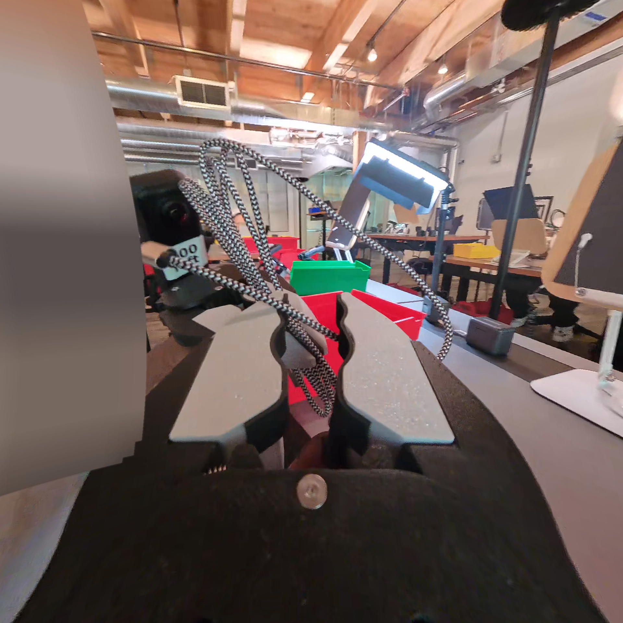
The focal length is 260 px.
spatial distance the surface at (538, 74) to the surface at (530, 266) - 0.99 m
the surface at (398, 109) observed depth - 4.95 m
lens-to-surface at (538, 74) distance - 1.21 m
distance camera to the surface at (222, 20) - 3.33 m
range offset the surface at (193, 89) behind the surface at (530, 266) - 1.95 m
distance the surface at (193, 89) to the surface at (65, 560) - 5.00 m
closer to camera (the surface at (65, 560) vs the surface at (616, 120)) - The surface at (65, 560)
